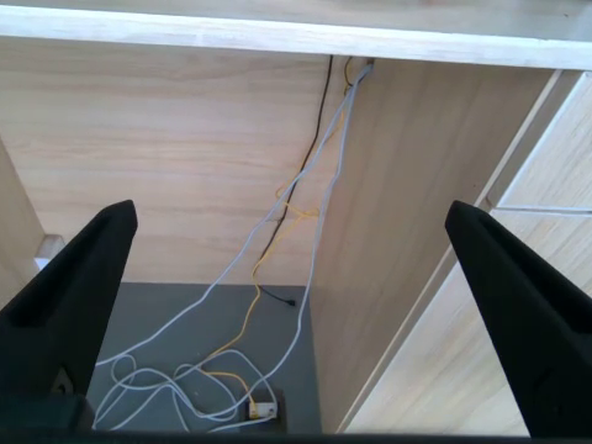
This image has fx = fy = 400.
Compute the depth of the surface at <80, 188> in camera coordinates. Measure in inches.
Around 40.4in
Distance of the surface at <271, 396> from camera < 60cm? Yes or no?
No
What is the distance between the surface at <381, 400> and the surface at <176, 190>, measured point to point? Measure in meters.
Around 0.674m
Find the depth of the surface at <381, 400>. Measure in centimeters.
Around 72.4cm
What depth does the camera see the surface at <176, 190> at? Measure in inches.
Around 41.1in
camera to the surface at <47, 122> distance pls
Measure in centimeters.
Around 89.2cm
